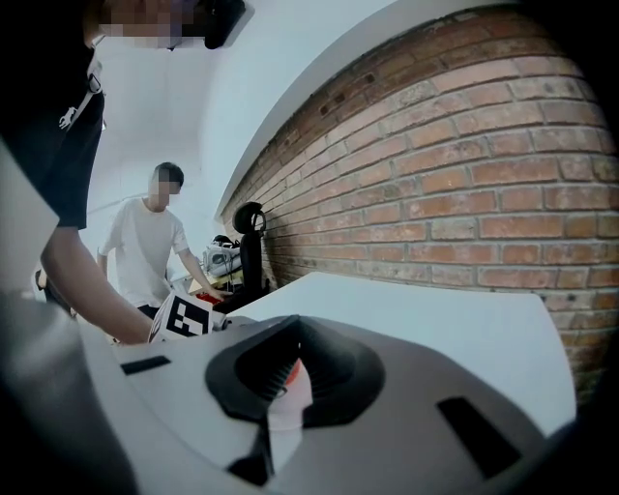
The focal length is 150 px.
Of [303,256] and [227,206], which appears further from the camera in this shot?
[227,206]

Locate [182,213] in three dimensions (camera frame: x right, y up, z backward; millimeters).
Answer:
(-1901, 503, -1820)

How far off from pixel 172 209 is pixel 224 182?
4.981 ft

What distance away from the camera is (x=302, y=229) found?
71.5cm

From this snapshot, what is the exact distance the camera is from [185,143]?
1747 millimetres

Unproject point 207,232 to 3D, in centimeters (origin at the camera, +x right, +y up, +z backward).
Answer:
(-154.4, 21.0, -202.8)

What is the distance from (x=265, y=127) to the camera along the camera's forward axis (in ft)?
1.628

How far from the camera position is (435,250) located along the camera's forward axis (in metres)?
0.314

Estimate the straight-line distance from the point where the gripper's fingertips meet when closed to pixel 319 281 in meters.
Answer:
0.512

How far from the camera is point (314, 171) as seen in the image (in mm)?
556

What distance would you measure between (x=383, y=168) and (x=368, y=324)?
0.416m

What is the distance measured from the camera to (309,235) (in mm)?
688

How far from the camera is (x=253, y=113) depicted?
0.533 meters

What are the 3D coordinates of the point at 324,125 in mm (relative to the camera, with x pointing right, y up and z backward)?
(67, 449, -451)

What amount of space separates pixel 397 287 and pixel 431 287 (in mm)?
103

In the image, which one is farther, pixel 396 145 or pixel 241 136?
pixel 241 136

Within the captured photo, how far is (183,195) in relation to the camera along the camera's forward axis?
1.820 meters

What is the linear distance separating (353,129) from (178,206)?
100.39 inches

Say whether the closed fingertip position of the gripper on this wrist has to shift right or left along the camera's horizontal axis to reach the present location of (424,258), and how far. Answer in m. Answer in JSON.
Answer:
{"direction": "right", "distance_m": 0.335}

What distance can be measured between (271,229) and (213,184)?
1153 mm

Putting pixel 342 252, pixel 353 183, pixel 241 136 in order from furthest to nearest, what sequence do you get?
pixel 241 136 → pixel 342 252 → pixel 353 183

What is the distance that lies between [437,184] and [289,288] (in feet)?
2.026

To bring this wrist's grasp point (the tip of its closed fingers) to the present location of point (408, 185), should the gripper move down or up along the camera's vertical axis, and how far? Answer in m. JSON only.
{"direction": "up", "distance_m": 0.215}

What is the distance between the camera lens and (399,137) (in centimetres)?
29.8

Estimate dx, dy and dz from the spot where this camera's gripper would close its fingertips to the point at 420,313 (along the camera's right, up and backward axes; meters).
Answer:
(0.269, -0.103, -0.162)

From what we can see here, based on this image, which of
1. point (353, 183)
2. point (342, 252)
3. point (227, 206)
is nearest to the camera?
point (353, 183)

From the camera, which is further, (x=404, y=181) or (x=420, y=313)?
(x=404, y=181)
